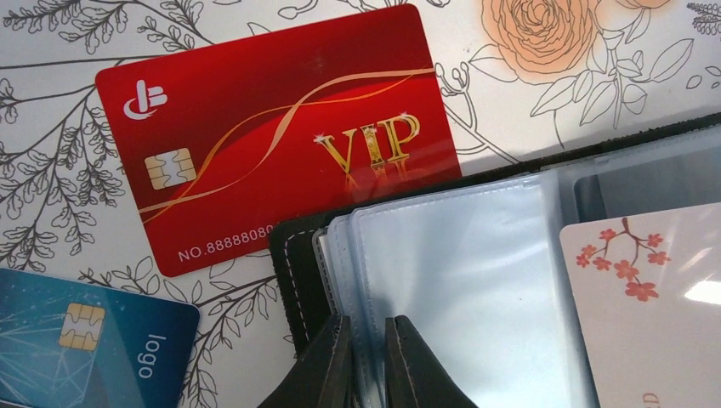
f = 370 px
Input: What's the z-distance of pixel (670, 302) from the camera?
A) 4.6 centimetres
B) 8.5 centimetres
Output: B
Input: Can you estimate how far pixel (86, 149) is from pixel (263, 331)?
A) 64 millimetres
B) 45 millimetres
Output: A
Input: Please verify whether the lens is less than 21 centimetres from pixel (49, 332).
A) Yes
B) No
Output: A
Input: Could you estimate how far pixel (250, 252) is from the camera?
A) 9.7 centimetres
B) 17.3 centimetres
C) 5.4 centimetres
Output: A
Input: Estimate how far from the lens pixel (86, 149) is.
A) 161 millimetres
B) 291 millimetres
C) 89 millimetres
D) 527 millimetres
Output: C
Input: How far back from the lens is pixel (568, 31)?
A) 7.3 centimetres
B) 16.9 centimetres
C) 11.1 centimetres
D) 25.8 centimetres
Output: C
